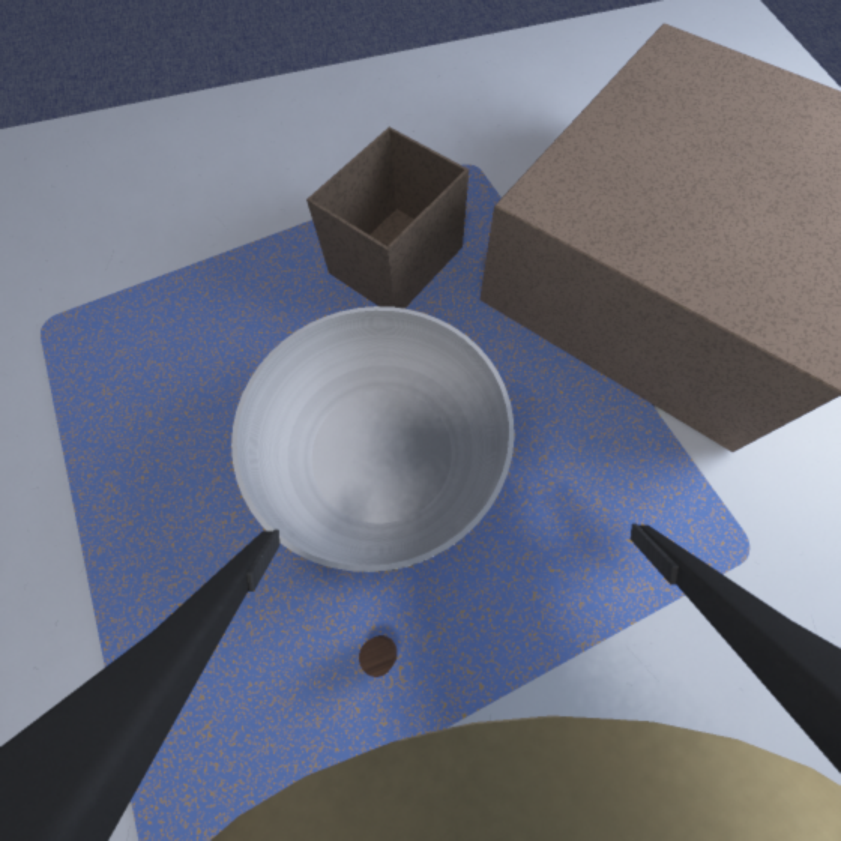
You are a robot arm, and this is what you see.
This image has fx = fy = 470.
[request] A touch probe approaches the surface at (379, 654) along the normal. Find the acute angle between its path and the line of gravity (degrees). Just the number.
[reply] 0
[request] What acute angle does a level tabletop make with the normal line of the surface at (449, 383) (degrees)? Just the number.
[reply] 40
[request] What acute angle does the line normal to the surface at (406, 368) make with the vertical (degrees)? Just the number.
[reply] 46
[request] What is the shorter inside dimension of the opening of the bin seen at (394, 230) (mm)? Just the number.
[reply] 64
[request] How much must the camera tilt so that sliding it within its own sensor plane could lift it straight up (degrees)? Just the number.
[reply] 68
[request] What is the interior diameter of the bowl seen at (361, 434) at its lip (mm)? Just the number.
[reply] 147
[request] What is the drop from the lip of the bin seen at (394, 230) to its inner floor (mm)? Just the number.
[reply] 69
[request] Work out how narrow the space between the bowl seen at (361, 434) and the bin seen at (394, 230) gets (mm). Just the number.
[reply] 31
